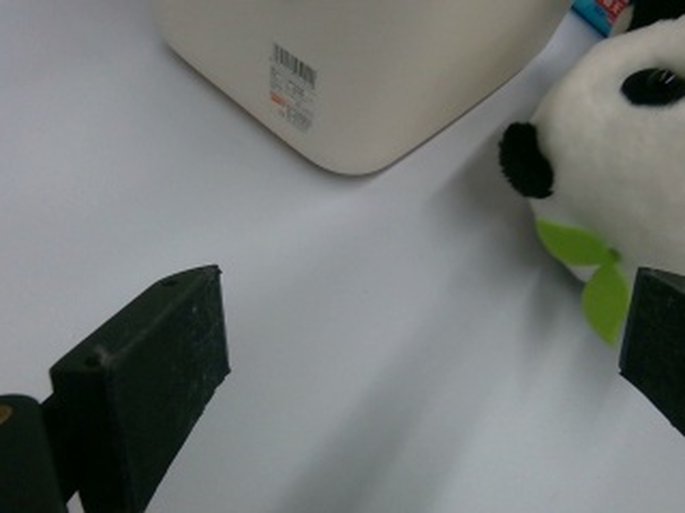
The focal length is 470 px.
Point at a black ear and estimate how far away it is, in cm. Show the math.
Position in the image: (525, 167)
Endpoints: (505, 170), (542, 155)
Size in pixels = sqrt((542 - 505)^2 + (170 - 155)^2) = 40 px
True size ≈ 1.5 cm
Distance = focal length * true size / size in pixels = 470 * 1.5 / 40 = 17.6 cm
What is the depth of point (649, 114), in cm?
16.2
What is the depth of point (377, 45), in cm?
17.1
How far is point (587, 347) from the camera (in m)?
0.222
